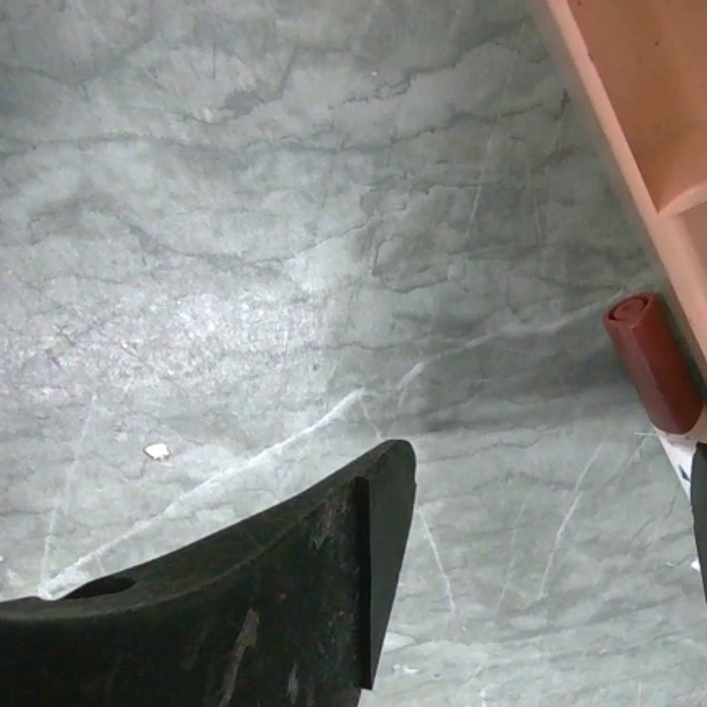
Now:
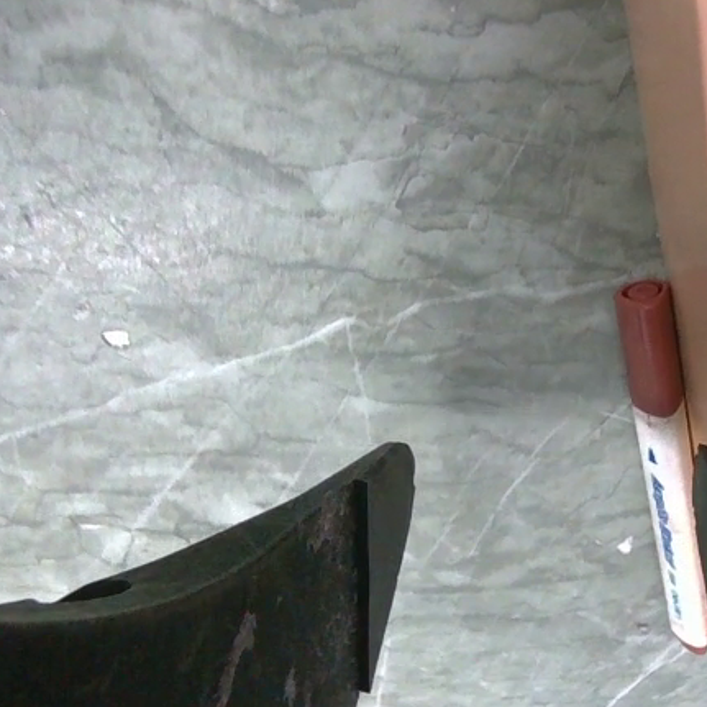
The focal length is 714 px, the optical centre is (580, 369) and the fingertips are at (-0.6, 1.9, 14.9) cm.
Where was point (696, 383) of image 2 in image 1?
out of view
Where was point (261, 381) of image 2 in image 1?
[294, 465]
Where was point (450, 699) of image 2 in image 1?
out of view
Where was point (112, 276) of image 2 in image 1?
[138, 396]
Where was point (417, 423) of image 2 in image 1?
[451, 478]
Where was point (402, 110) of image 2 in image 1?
[353, 182]
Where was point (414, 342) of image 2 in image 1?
[426, 400]
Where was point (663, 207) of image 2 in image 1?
[630, 217]
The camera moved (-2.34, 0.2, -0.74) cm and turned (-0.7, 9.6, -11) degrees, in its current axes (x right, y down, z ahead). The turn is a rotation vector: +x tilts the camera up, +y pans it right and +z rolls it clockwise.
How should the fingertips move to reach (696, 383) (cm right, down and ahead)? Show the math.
In image 1: out of view, so can't triangulate
Depth ≈ 15.3 cm
Right of the camera = (x - centre x) * depth / focal length = (696 - 580) * 15.3 / 714 = 2.5 cm
Down from the camera = (y - centre y) * depth / focal length = (383 - 369) * 15.3 / 714 = 0.3 cm
Offset = (right, down, depth) - fingertips = (2.5, 0.3, 15.3) - (-0.6, 1.9, 14.9) = (3.1, -1.6, 0.4) cm
If I closed now, would that point be between the fingertips? maybe
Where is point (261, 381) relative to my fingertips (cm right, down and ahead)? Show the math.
In image 1: (294, 465)
Lens distortion: small
With the camera's turn undone = (294, 465) rotated by (0.7, -9.6, 11) degrees = (131, 391)
Shift in x = 131 - 261 = -130 px
Pixels from centre = 131 - 580 = -449 px
Depth = (focal length * move right - pixels from centre * move ahead) / shift = (714 * (-2.34) - (-449) * (-0.74)) / (-130) = (-1670.76 - 332.26) / (-130) = -2003.02 / (-130) = 15.4 cm
Right of the camera = (x - centre x) * depth / focal length = (261 - 580) * 15.4 / 714 = -6.9 cm
Down from the camera = (y - centre y) * depth / focal length = (381 - 369) * 15.4 / 714 = 0.3 cm
Offset = (right, down, depth) - fingertips = (-6.9, 0.3, 15.4) - (-0.6, 1.9, 14.9) = (-6.3, -1.6, 0.5) cm
If I closed now, would that point be between the fingertips? no
